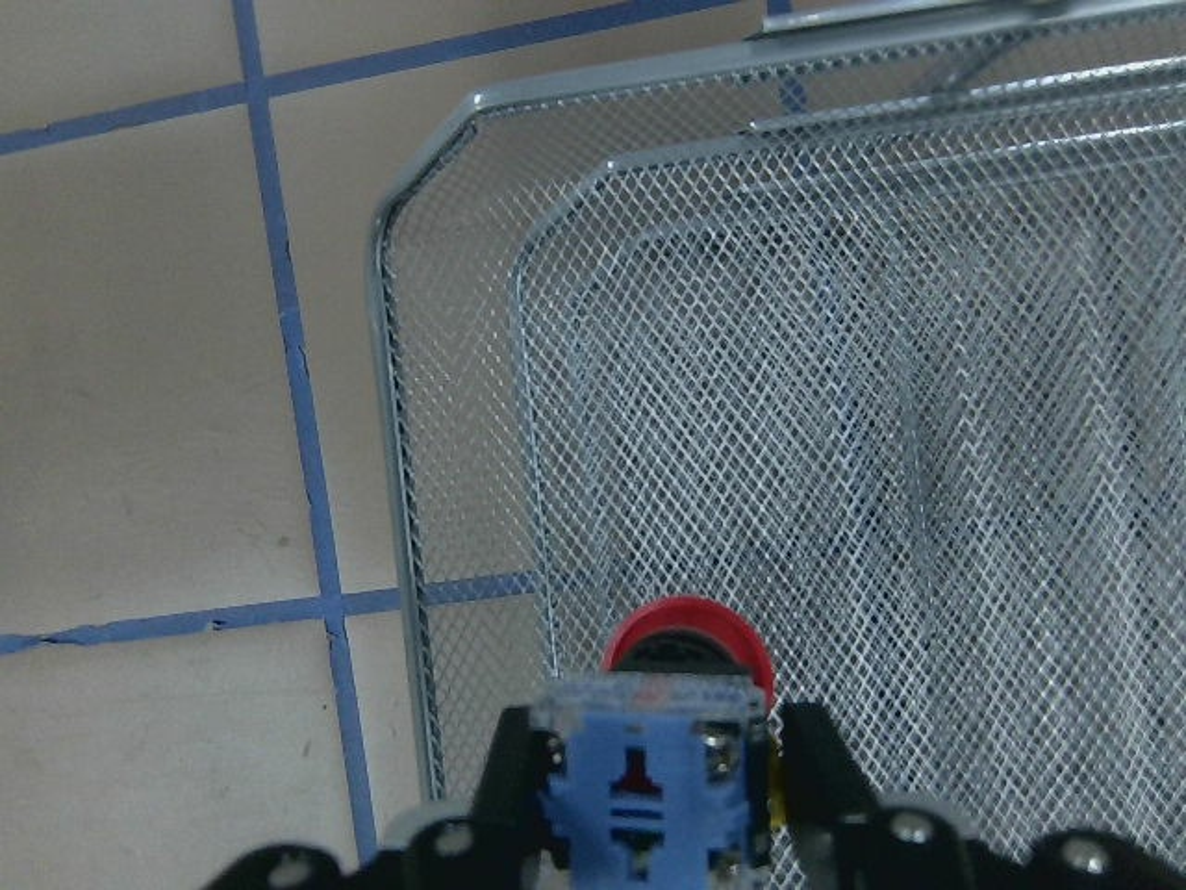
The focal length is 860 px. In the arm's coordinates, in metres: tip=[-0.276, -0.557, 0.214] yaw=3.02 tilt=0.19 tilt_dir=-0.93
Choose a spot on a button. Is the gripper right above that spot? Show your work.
Button: pixel (686, 642)
Where the gripper would land: (661, 761)
Error right in the image ≈ 0.004 m
Error up in the image ≈ 0.017 m
Image right, in the arm's axes = (cos(yaw), sin(yaw)) = (cos(3.02), sin(3.02)) = (-0.993, 0.121)
Image up, in the arm's axes = (-sin(yaw), cos(yaw)) = (-0.121, -0.993)
Move = error right × image right + error up × image up = 0.004 × (-0.993, 0.121) + 0.017 × (-0.121, -0.993) = (-0.006, -0.016) m
Goal = tip + move = (-0.276, -0.557) + (-0.006, -0.016) = (-0.282, -0.573) m
Length of the move = √((-0.006)² + (-0.016)²) = 0.017 m
Lined up (within 0.02 m)? 0.017 < 0.02, so yes
